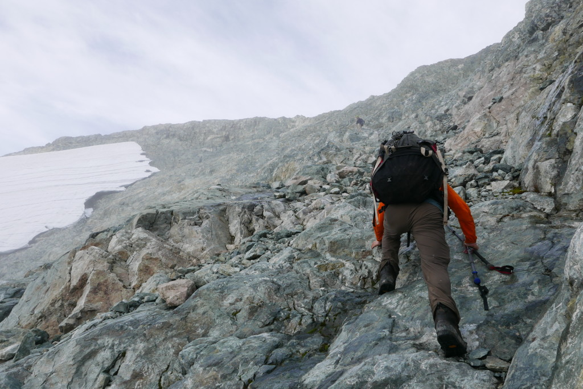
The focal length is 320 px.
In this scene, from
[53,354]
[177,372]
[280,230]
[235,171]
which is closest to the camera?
[177,372]

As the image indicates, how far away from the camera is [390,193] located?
15.1 ft

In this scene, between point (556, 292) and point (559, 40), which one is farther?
point (559, 40)

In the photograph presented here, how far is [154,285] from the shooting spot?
25.4 feet

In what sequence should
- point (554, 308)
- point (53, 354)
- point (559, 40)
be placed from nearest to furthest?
1. point (554, 308)
2. point (53, 354)
3. point (559, 40)

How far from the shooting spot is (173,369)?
4809 millimetres

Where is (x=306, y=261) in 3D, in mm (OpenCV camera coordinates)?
(312, 1450, 6816)

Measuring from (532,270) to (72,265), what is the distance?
37.6 feet

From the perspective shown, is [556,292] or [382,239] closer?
[556,292]

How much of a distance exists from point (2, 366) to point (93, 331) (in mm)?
2322

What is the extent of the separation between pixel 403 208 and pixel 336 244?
2605 millimetres

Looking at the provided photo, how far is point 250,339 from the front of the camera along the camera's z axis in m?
4.93

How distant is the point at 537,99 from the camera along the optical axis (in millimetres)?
10500

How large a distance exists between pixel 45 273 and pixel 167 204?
454 cm

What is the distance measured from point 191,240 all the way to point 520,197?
9333 mm

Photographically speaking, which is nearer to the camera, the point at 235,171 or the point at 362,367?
the point at 362,367

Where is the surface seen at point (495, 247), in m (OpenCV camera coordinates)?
(3.40, 0.88, 5.29)

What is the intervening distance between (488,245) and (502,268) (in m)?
1.05

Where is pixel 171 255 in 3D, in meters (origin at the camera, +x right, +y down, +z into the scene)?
(-3.78, 1.90, 9.95)

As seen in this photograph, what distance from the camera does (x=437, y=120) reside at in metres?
26.7

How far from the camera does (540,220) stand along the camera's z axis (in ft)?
18.0

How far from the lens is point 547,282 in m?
3.99

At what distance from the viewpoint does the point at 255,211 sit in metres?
12.1
